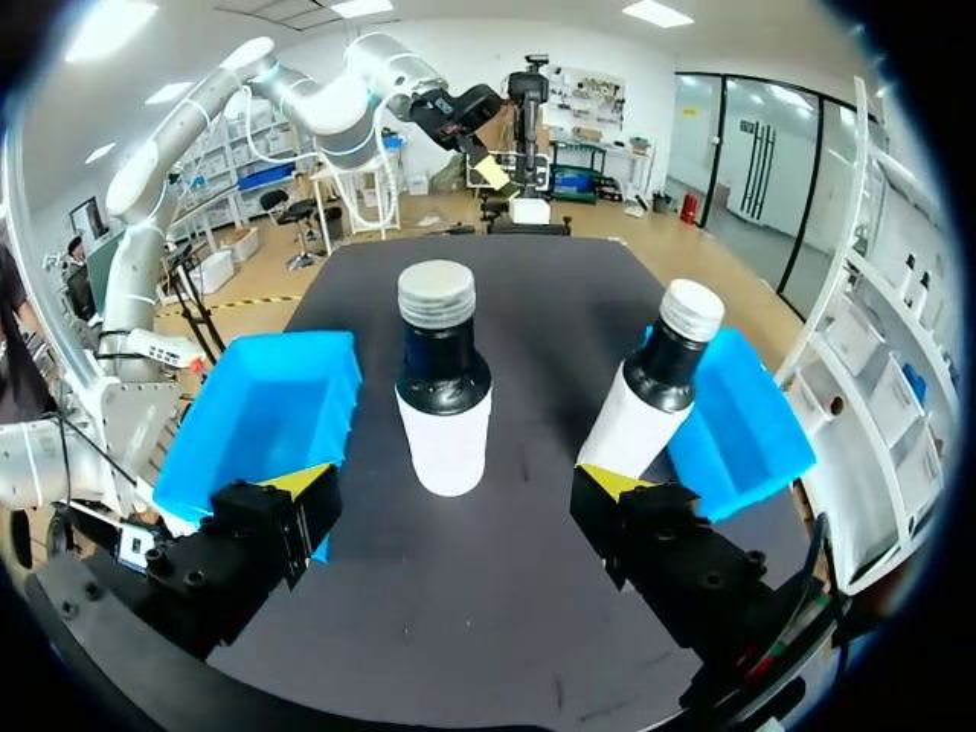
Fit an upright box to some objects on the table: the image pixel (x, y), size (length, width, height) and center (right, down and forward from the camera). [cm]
black and white bottle: [444, 386], [4.9, 4.8, 19.6], [-2.8, 3.8, 21.1] cm

